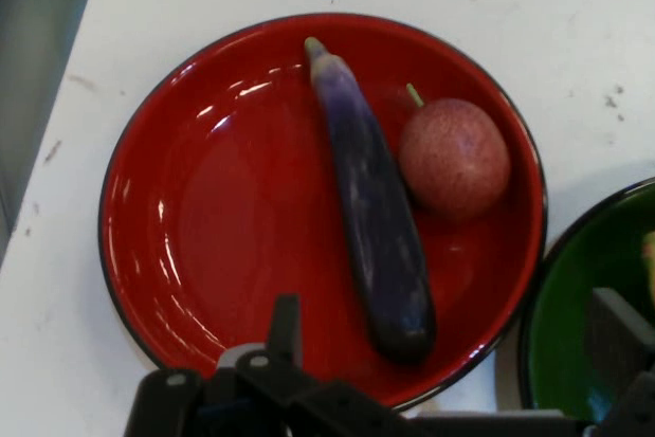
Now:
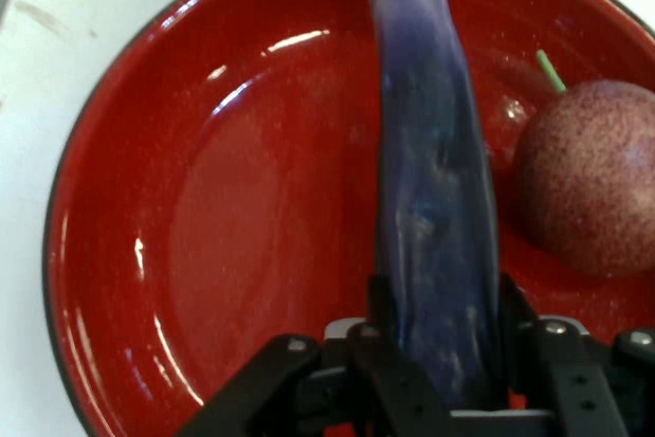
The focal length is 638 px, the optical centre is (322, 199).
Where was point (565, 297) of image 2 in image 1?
[440, 240]
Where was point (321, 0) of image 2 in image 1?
[273, 60]
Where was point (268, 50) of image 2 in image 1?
[240, 94]
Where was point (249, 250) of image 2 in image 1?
[233, 225]
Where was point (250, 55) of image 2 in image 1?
[229, 99]
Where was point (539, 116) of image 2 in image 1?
[406, 122]
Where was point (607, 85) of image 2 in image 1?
[443, 99]
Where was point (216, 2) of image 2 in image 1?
[204, 66]
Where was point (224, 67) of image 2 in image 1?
[212, 106]
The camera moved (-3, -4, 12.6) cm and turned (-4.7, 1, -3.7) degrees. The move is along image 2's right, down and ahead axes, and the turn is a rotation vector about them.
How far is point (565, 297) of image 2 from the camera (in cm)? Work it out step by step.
In image 1: (440, 240)
Lens distortion: small
Without the rotation = (440, 240) rotated by (4.7, -1, 3.7) degrees = (427, 195)
Parallax in x = 427 - 565 = -138 px
Pixels from centre = 427 - 322 = 105 px
Depth = (focal length · move right - pixels from centre · move ahead) / parallax = (638 · (-3) - 105 · 12.6) / (-138) = (-1914 - 1323) / (-138) = -3237 / (-138) = 23.5 cm
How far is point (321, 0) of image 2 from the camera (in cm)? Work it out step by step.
In image 1: (273, 60)
Lens distortion: small
Without the rotation = (273, 60) rotated by (4.7, -1, 3.7) degrees = (272, 1)
Parallax in x = 272 - 321 = -49 px
Pixels from centre = 272 - 322 = -50 px
Depth = (focal length · move right - pixels from centre · move ahead) / parallax = (638 · (-3) - (-50) · 12.6) / (-49) = (-1914 - (-630)) / (-49) = -1284 / (-49) = 26.2 cm
